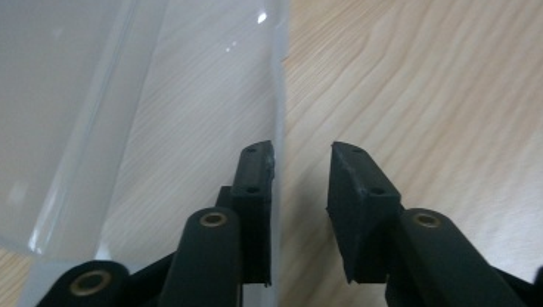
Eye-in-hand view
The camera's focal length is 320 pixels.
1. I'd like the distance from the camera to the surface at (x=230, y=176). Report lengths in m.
around 0.128 metres
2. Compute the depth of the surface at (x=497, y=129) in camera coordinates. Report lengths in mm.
around 122 millimetres
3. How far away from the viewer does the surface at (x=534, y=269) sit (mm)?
around 99 millimetres
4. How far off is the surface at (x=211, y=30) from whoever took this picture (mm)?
around 165 millimetres
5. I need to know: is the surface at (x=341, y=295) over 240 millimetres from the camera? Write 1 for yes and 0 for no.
0
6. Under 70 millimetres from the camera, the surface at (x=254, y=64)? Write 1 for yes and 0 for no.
0
